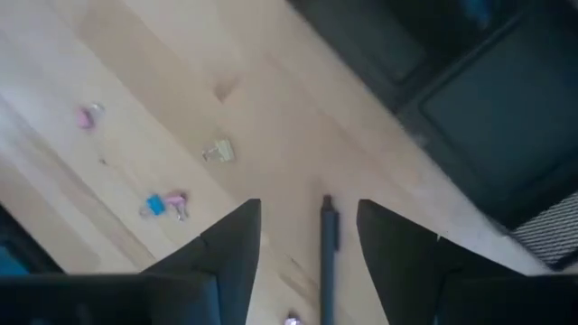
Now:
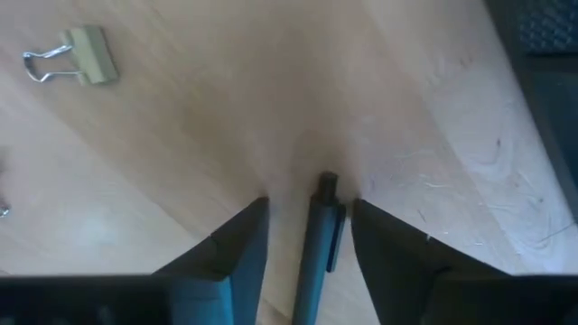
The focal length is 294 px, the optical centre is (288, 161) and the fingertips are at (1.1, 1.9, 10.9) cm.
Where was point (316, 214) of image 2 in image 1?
[323, 216]
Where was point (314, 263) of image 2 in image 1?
[326, 244]
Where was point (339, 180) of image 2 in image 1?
[332, 198]
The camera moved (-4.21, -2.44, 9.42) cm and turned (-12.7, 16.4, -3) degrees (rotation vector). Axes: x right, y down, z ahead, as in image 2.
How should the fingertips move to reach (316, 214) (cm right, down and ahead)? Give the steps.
Same point in image 1: (323, 216)
Lens distortion: small
With the camera's turn undone = (323, 216) rotated by (12.7, -16.4, 3) degrees = (237, 149)
Parallax in x = 237 - 316 = -79 px
Pixels from centre = 237 - 288 = -51 px
Depth = (focal length * move right - pixels from centre * move ahead) / parallax = (294 * (-4.21) - (-51) * 9.42) / (-79) = (-1237.74 - (-480.42)) / (-79) = -757.32 / (-79) = 9.6 cm
Right of the camera = (x - centre x) * depth / focal length = (316 - 288) * 9.6 / 294 = 0.9 cm
Down from the camera = (y - centre y) * depth / focal length = (214 - 161) * 9.6 / 294 = 1.7 cm
Offset = (right, down, depth) - fingertips = (0.9, 1.7, 9.6) - (1.1, 1.9, 10.9) = (-0.2, -0.2, -1.3) cm
Between the fingers? yes
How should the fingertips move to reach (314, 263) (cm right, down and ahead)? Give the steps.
Same point in image 1: (326, 244)
Lens distortion: small
With the camera's turn undone = (326, 244) rotated by (12.7, -16.4, 3) degrees = (238, 176)
Parallax in y = 176 - 263 = -87 px
Pixels from centre = 176 - 161 = 15 px
Depth = (focal length * move down - pixels from centre * move ahead) / parallax = (294 * (-2.44) - 15 * 9.42) / (-87) = (-717.36 - 141.3) / (-87) = -858.66 / (-87) = 9.9 cm
Right of the camera = (x - centre x) * depth / focal length = (314 - 288) * 9.9 / 294 = 0.9 cm
Down from the camera = (y - centre y) * depth / focal length = (263 - 161) * 9.9 / 294 = 3.4 cm
Offset = (right, down, depth) - fingertips = (0.9, 3.4, 9.9) - (1.1, 1.9, 10.9) = (-0.2, 1.5, -1.0) cm
Between the fingers? maybe
